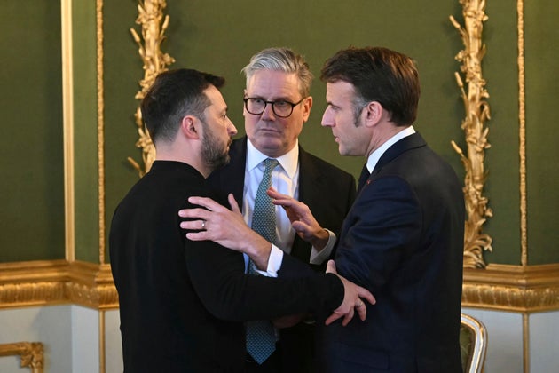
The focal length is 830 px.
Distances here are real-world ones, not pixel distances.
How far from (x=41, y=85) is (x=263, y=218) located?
2050 millimetres

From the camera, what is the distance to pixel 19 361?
4.32 metres

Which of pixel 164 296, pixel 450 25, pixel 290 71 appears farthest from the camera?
pixel 450 25

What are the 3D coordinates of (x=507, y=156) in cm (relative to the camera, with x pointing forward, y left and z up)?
(396, -108, 14)

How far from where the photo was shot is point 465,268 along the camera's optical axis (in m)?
4.03

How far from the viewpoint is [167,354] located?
2.25 metres

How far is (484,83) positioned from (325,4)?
0.95m

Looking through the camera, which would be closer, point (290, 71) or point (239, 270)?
point (239, 270)

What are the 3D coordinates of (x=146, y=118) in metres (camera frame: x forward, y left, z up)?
(2.44, 0.39, 0.20)

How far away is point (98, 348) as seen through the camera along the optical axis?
4270mm

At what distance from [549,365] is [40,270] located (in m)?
2.60

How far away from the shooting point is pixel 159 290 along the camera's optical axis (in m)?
2.24

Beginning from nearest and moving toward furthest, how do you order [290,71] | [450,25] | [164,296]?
[164,296], [290,71], [450,25]

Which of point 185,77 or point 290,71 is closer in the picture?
point 185,77

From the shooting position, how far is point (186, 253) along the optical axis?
2.24m

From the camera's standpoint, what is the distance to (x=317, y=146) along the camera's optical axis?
4406 millimetres

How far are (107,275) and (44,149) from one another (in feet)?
2.57

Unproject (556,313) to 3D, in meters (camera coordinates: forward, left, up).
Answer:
(3.88, -1.29, -0.59)

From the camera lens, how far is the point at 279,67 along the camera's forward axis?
3055 mm

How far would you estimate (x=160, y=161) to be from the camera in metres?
2.40

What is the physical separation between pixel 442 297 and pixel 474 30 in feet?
6.45

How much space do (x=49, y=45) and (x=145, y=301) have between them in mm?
2594
